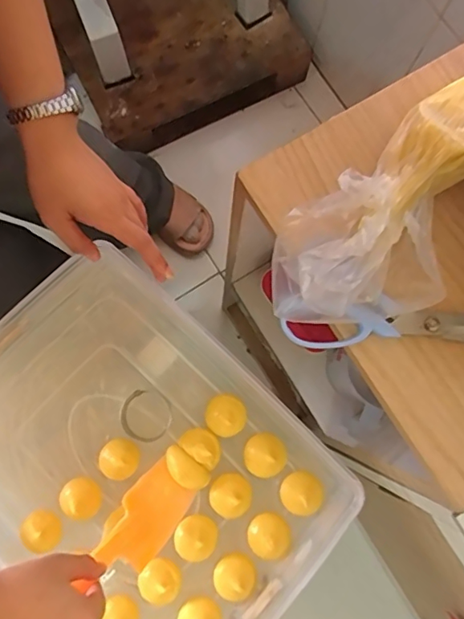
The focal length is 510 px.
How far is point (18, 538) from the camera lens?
1.653ft

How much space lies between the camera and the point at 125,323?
1.808 ft

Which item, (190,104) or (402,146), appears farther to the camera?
(190,104)

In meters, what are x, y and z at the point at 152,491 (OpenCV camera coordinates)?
(-0.077, 0.175, 0.503)

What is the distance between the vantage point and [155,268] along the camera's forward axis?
0.447 meters

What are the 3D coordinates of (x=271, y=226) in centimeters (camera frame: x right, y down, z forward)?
(3.1, -6.6, 39.8)

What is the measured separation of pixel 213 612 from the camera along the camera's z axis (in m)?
0.500

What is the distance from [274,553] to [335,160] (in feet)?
1.220

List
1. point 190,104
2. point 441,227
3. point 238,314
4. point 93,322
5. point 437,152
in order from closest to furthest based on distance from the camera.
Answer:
point 437,152, point 441,227, point 93,322, point 238,314, point 190,104

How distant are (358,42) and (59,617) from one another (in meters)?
1.027

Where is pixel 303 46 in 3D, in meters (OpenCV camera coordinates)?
(0.158, -0.578, 1.079)

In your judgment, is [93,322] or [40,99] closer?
[40,99]

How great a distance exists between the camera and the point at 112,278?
0.557 metres

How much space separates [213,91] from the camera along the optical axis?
1.069 m

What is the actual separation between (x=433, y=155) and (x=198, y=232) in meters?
0.766

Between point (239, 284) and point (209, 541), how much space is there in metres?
0.379

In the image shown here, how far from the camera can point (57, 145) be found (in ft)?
1.273

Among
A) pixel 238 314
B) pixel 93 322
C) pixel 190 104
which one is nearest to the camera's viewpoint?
pixel 93 322

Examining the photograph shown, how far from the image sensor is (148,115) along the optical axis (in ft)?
3.481

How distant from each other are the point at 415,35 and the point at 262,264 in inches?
19.38

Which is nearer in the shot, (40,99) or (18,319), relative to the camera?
(40,99)

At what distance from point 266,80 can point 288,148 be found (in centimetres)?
79.4

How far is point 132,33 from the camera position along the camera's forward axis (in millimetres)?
1078
